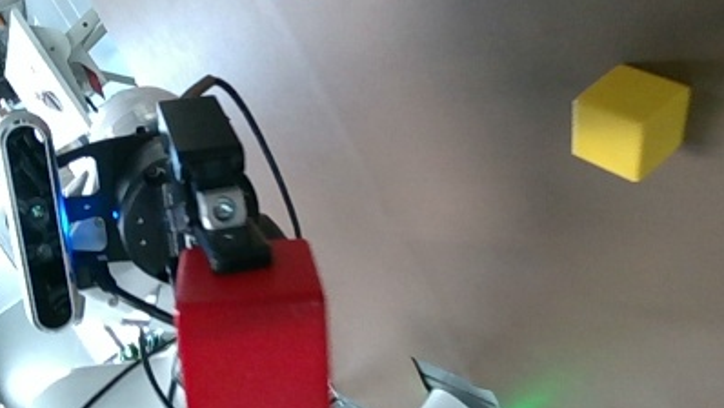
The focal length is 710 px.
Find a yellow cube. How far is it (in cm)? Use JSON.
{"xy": [632, 113], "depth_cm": 41.9}
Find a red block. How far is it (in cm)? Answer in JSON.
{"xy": [251, 326], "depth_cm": 33.4}
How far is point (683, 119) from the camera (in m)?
0.438
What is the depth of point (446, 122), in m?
0.660
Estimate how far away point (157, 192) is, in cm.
44.9
